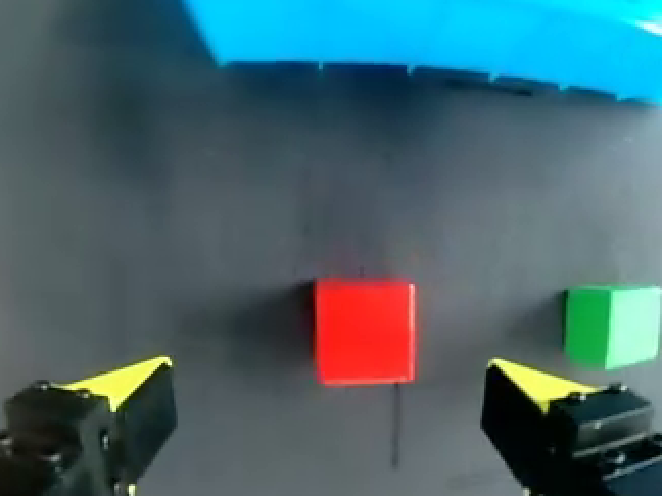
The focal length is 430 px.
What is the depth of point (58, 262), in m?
0.141
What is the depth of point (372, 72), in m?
0.155
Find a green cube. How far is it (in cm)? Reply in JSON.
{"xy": [616, 327], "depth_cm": 12.4}
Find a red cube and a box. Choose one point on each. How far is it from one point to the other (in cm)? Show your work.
Red cube: pixel (366, 331), depth ≈ 11.9 cm
Box: pixel (452, 39), depth ≈ 12.6 cm
Gap across the image ≈ 9.4 cm
Depth gap = 12.6 − 11.9 = 0.7 cm
Distance = √(gap across the image² + depth gap²) = √(9.4² + 0.7²) = 9.4 cm
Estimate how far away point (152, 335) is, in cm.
14.1
